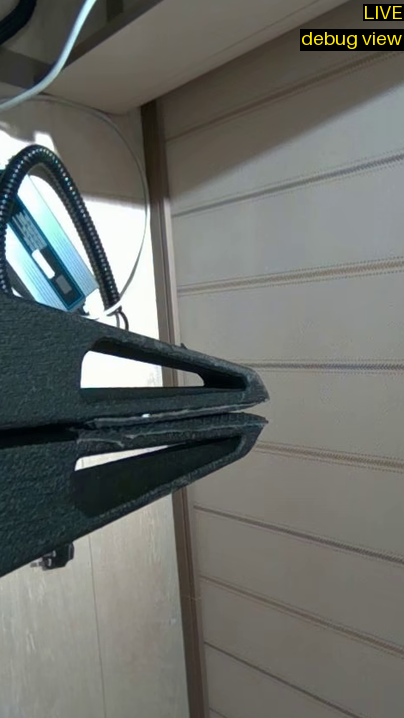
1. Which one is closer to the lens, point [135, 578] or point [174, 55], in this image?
It's point [174, 55].
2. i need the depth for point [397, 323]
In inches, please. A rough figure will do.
Roughly 24 in.
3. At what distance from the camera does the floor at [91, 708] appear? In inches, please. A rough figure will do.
Looks like 33 in.
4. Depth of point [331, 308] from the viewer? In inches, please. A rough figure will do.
Looks like 27 in.
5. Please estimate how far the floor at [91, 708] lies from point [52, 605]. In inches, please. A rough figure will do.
roughly 7 in
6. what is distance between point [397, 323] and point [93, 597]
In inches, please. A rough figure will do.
Around 23 in.
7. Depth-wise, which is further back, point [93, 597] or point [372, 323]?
point [93, 597]
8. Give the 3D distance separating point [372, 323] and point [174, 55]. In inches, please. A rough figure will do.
About 17 in, straight-line.
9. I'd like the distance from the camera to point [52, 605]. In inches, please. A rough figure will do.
It's roughly 31 in from the lens.
